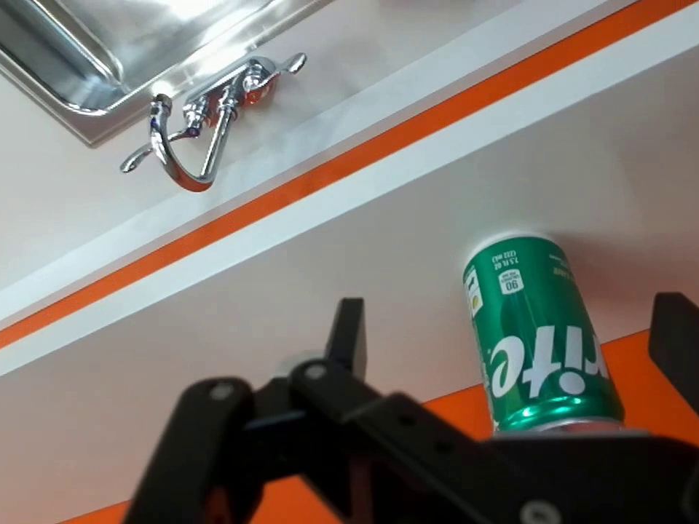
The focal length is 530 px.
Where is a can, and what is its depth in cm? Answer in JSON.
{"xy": [550, 390], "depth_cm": 21.4}
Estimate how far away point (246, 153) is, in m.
0.822
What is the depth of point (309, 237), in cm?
26.3
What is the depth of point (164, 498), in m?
0.080
